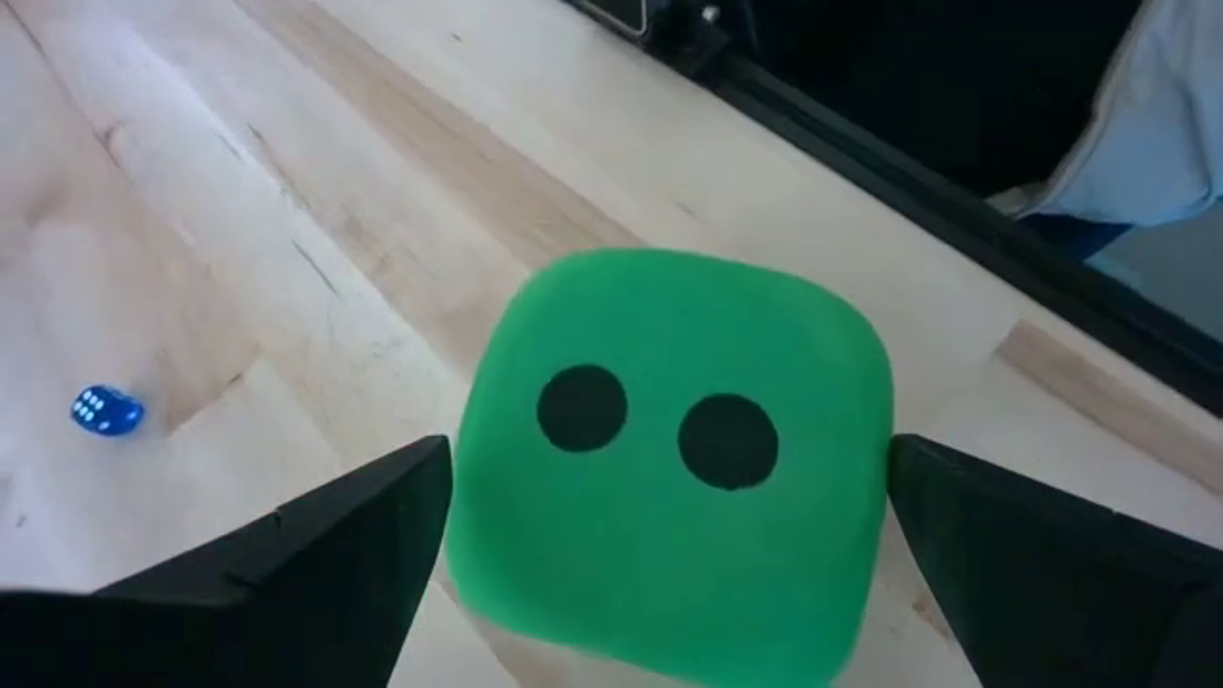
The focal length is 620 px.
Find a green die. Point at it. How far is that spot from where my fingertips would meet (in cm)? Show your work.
Where the fingertips would meet: pixel (674, 458), depth: about 11.0 cm
Green die: pixel (677, 429), depth: about 11.4 cm
Ahead = object depth - fingertip depth = 11.4 - 11.0 = 0.4 cm
Right of the fingertips: about 0.1 cm
Down from the fingertips: about -0.5 cm
Total distance = sqrt(ahead^2 + right^2 + down^2) = sqrt(0.4^2 + 0.1^2 + (-0.5)^2) = 0.6 cm
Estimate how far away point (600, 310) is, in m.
0.12
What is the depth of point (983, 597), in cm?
8.4
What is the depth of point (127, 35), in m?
0.30
